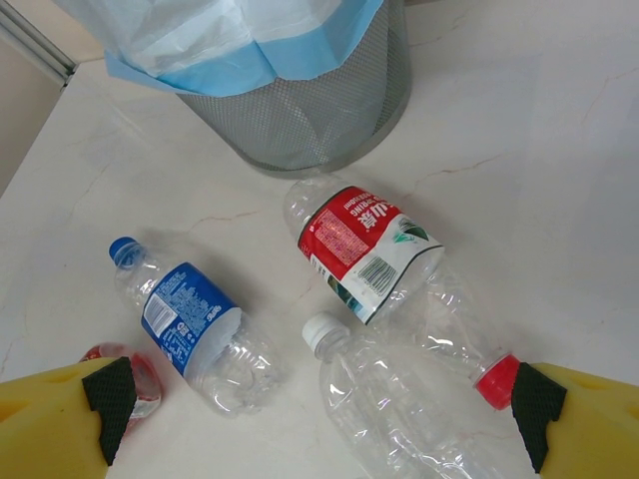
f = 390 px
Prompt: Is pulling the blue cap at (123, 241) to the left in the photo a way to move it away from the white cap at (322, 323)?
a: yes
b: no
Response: a: yes

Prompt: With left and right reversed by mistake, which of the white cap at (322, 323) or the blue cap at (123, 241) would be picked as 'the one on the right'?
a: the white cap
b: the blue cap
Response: b: the blue cap

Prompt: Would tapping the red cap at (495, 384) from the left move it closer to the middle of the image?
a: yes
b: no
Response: b: no

